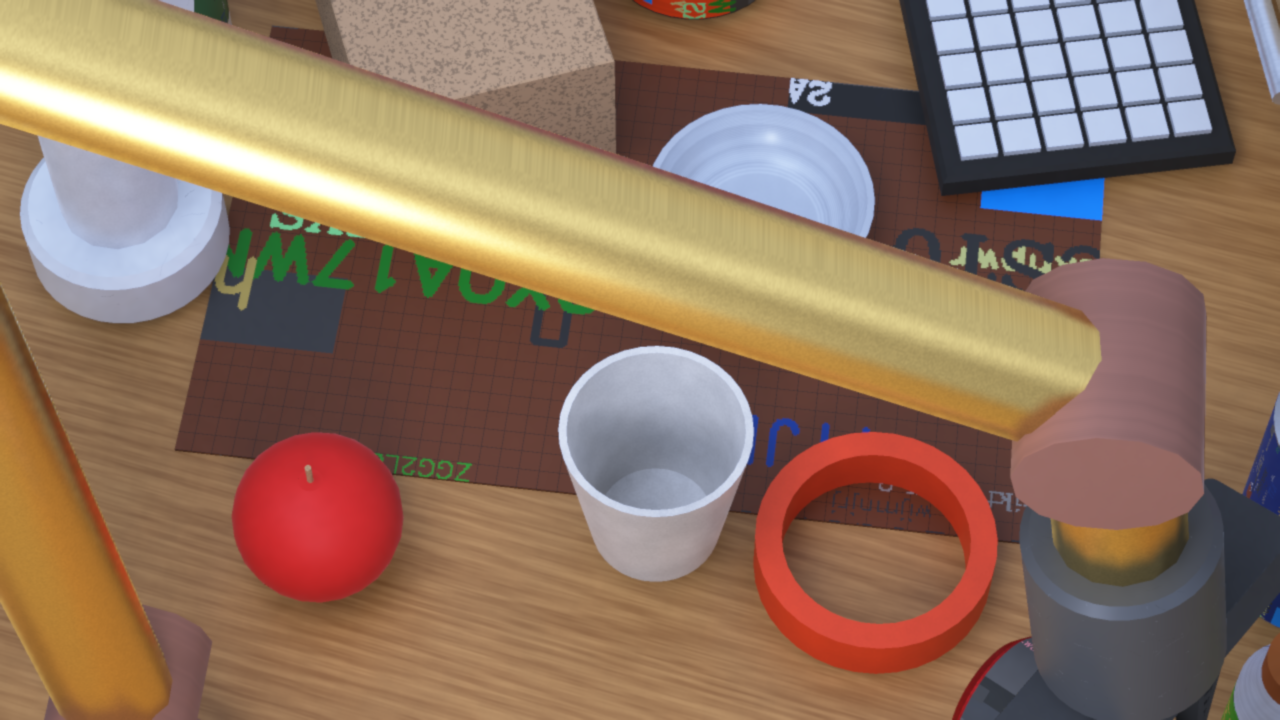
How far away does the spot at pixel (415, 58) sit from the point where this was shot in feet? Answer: 4.2ft
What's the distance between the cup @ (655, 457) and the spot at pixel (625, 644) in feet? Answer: 0.3ft
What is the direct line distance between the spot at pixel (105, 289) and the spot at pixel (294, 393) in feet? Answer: 0.3ft
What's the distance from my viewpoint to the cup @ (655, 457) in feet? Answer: 4.1ft
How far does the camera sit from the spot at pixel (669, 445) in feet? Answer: 4.1ft
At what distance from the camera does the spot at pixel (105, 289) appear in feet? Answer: 4.2ft
